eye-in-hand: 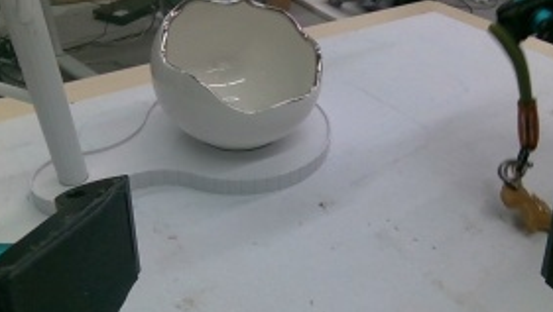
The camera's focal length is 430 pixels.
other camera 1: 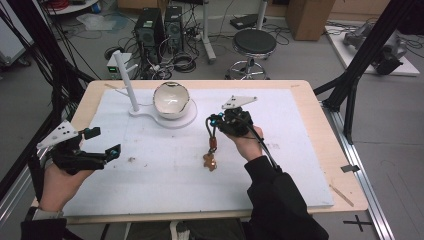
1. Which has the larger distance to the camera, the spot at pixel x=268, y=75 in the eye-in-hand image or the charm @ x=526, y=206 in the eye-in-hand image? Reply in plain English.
The spot at pixel x=268, y=75 in the eye-in-hand image is further.
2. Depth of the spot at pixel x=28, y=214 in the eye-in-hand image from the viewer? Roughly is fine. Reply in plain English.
Around 31 cm.
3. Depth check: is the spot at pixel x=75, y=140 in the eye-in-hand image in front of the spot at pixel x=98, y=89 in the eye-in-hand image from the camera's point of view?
yes
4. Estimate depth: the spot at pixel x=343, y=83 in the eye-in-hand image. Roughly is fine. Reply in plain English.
I'd say 50 cm.
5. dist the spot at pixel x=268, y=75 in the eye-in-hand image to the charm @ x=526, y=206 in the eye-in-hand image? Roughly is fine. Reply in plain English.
About 24 cm apart.
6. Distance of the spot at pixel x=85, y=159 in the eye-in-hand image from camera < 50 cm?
yes
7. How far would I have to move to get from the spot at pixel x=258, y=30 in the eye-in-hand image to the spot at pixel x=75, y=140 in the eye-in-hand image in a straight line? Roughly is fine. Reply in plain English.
Just about 18 cm.
